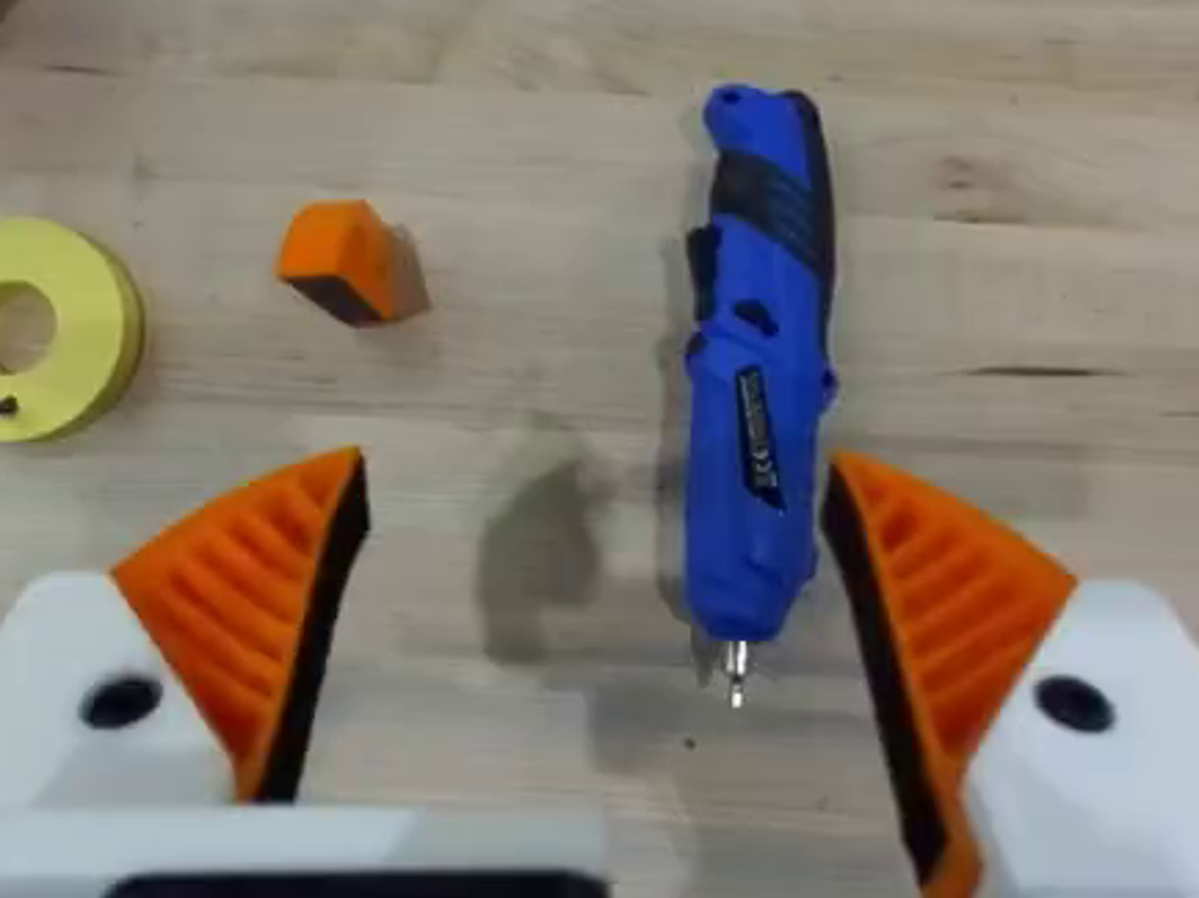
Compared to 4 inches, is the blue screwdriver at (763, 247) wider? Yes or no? no
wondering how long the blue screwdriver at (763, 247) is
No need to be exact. ~8 inches
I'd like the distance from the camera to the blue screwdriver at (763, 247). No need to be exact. ~14 inches
